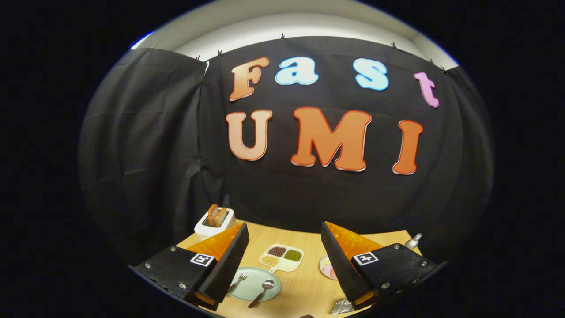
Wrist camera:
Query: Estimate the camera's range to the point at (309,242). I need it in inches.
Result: The point at (309,242) sits 24 inches from the camera.
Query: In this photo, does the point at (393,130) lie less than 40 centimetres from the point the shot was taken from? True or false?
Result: false
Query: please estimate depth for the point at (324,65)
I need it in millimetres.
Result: The point at (324,65) has a depth from the camera of 568 millimetres.
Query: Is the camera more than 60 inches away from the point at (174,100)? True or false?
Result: false
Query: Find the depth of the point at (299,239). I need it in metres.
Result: Measured from the camera, the point at (299,239) is 0.65 metres away.
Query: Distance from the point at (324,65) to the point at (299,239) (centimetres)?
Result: The point at (299,239) and the point at (324,65) sit about 105 centimetres from each other.
